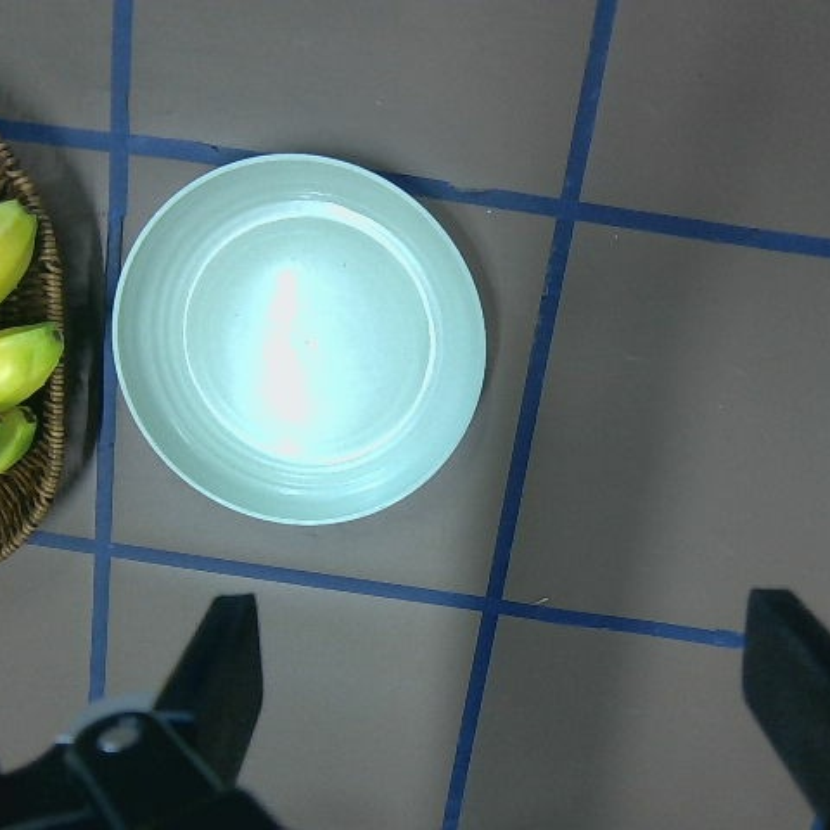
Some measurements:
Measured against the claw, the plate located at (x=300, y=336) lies left.
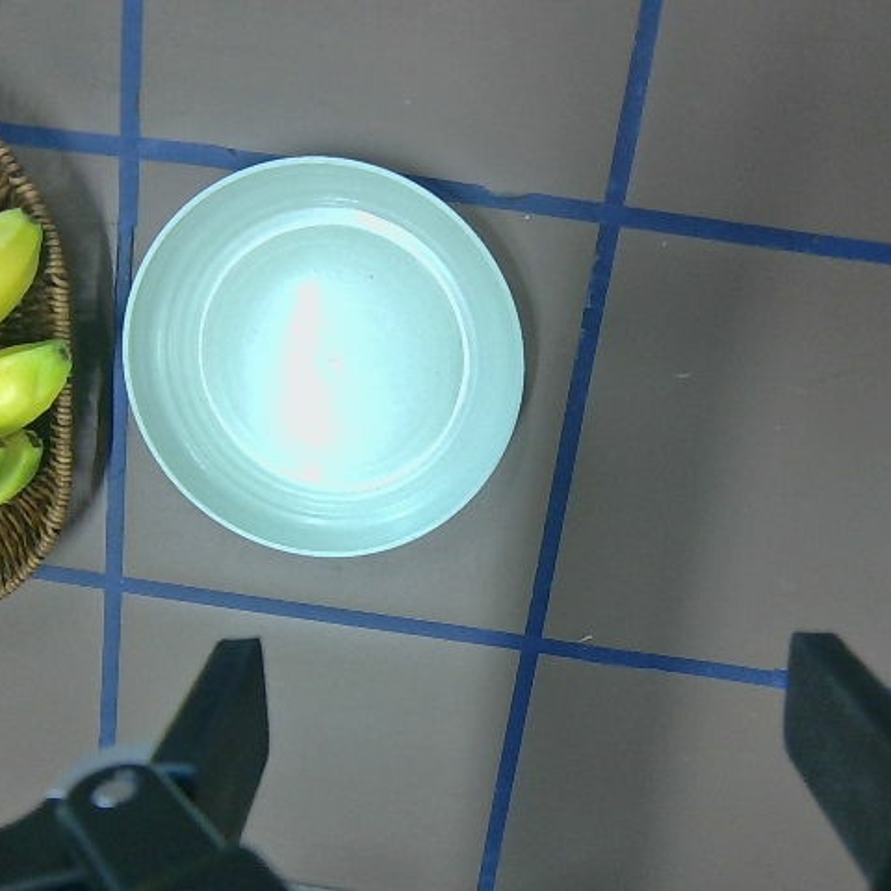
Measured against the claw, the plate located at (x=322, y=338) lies left.
